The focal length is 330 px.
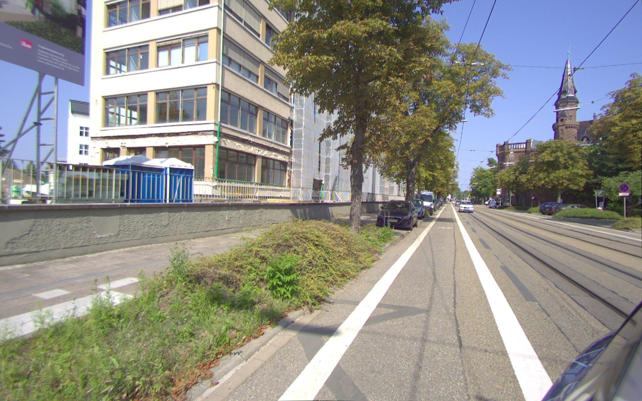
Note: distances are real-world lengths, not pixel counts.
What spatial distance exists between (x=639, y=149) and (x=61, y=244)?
102ft

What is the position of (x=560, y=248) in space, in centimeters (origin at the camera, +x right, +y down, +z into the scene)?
(769, 156, 1045)

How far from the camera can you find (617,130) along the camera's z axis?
79.3ft

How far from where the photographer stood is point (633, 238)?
49.3 feet

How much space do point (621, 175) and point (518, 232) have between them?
108 feet

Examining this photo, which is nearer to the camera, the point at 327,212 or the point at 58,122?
the point at 58,122

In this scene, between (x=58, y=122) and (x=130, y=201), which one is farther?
(x=130, y=201)

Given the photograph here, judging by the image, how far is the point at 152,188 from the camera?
9.16m

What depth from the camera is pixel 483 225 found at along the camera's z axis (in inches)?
759

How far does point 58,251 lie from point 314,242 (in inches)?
185

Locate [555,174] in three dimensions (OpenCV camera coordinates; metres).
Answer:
(32.70, -2.90, 45.50)

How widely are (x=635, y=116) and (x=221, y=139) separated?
29.3 metres

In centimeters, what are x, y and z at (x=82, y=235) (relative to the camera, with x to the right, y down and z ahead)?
(-458, 72, 650)

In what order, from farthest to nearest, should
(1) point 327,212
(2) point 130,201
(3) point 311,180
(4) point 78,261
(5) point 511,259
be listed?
(3) point 311,180, (1) point 327,212, (5) point 511,259, (2) point 130,201, (4) point 78,261

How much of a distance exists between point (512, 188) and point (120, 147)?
253 ft

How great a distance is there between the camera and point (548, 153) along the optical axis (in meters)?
46.6

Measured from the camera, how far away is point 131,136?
26737 millimetres

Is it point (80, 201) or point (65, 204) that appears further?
point (80, 201)

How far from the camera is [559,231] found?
55.0 ft

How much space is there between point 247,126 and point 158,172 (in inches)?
742

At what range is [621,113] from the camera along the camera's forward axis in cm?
2400

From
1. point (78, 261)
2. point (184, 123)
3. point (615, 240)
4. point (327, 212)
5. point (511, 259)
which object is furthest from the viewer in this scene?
point (184, 123)

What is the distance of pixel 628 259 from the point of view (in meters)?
8.62
